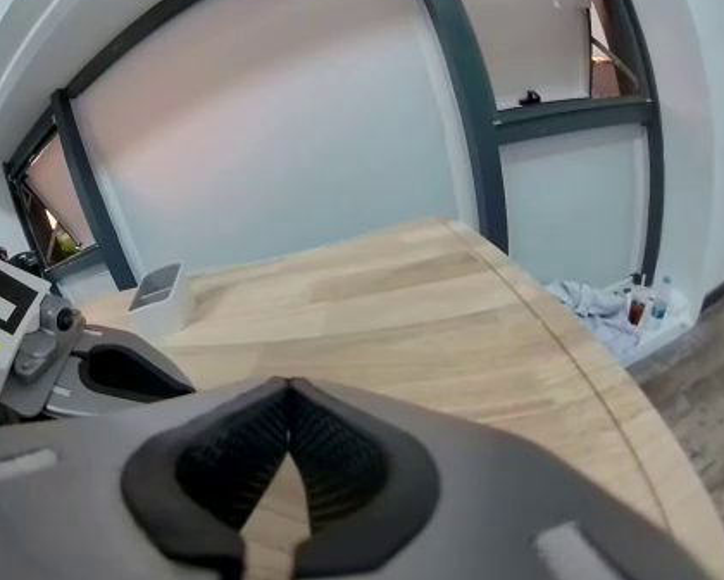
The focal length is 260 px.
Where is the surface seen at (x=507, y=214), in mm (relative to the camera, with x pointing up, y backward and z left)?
(266, -956, -567)

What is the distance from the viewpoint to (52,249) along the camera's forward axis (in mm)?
1001

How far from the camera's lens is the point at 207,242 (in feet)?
3.245

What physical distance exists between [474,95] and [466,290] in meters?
0.742

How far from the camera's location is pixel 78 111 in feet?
1.957

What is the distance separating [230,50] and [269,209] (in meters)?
0.644

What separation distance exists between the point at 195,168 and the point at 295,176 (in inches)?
17.16

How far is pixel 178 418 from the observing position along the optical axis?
0.061 meters

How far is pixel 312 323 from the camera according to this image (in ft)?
1.060

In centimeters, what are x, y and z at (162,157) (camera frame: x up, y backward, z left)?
(55.4, -79.1, 82.5)

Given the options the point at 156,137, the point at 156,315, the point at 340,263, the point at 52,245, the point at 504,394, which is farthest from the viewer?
the point at 52,245

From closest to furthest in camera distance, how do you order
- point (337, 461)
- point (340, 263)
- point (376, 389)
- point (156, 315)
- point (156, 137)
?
point (337, 461)
point (376, 389)
point (156, 315)
point (340, 263)
point (156, 137)

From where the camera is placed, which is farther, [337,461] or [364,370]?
[364,370]

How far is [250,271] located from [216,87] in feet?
2.547

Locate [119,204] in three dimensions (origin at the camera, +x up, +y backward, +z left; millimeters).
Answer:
(401, -879, 1188)

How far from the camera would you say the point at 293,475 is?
0.162 m

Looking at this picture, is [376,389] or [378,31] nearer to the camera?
[376,389]

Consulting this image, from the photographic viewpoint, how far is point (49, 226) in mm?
952

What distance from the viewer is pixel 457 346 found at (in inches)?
9.70

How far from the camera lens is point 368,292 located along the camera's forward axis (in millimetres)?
365

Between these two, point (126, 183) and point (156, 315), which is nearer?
point (156, 315)

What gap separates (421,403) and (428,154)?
0.881 m

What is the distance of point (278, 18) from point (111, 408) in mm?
1134
